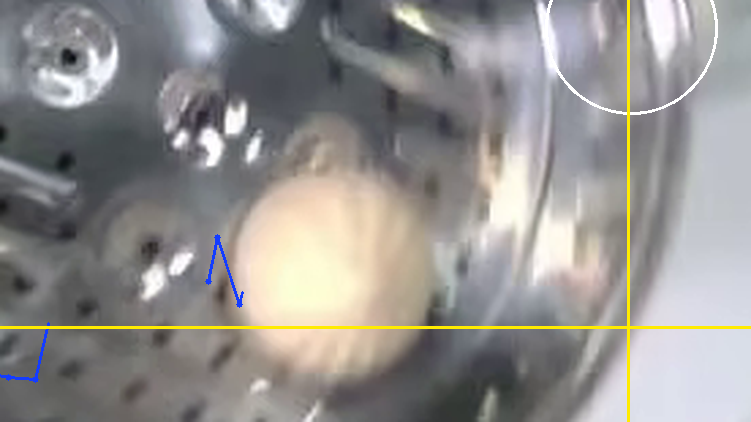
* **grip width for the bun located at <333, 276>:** 7.2 cm
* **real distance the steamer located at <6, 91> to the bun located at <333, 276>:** 12.9 cm
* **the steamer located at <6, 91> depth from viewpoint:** 30.7 cm
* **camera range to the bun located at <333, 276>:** 28.9 cm
